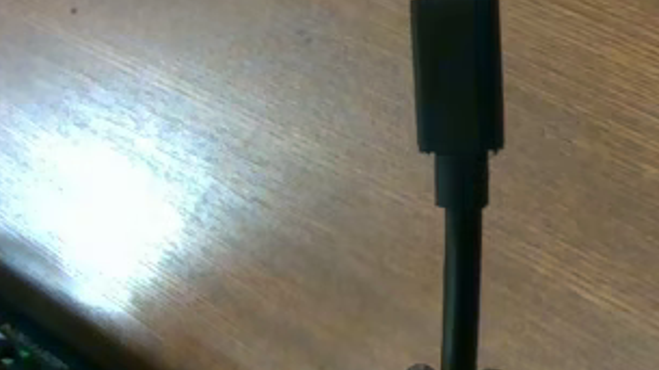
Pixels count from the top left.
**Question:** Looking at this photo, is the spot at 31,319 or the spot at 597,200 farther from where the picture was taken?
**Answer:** The spot at 31,319.

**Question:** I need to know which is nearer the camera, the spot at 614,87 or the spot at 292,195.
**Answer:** The spot at 614,87.

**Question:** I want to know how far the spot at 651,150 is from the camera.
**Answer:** About 25.7 cm.

